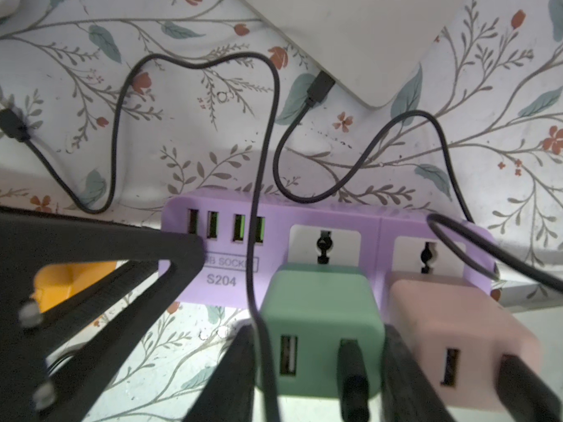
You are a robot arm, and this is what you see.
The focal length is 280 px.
The gripper needs to line up with the purple power strip at [371, 221]; what side-to-side move does that take? 25 millimeters to the right
How far is the silver laptop at [354, 5] from the end of the gripper fingers? 151 millimeters
With 60 millimeters more along my pointing direction, would I still be short of the purple power strip at [371, 221]? True or false? false
State whether the pink charger at [458, 329] appears left or right of the gripper. right
For pointing straight at the purple power strip at [371, 221], is the needed shift up or down in the camera frame? up
Give the straight-line distance between the green charger at [320, 308] and the tool tip. 15 millimeters
What's the distance from my viewpoint to the pink charger at [458, 329]? 94 millimeters
